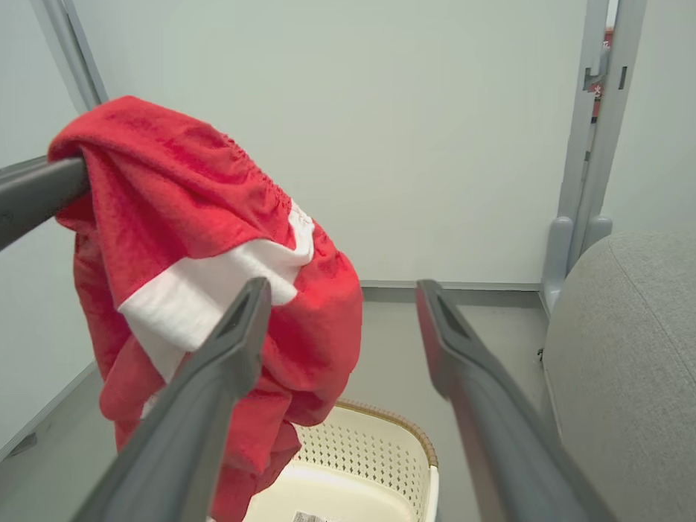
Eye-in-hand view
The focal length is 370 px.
How far does pixel [176, 165] lie from the point of view of this shot, in centimeters?
16.3 cm

which is nearer, pixel [144, 294] or pixel [419, 423]
pixel [144, 294]

Let me check the distance from pixel [176, 165] to pixel [368, 19]. Measure in centimeters.
60.6 cm

Camera-to-pixel [368, 19] range, in centimeters?
62.5 cm

